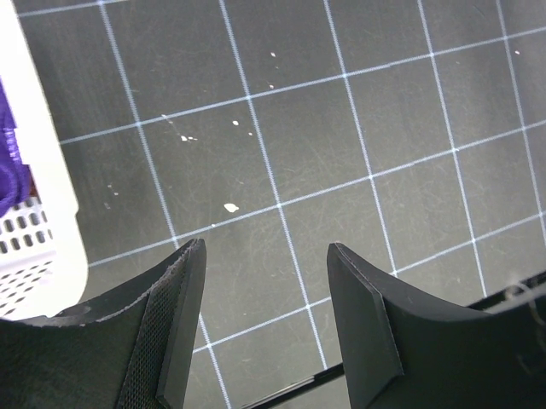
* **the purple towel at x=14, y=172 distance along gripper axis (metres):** 0.072
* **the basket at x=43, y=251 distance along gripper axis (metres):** 0.068
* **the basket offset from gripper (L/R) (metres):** 0.188 to the left
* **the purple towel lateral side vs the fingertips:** left
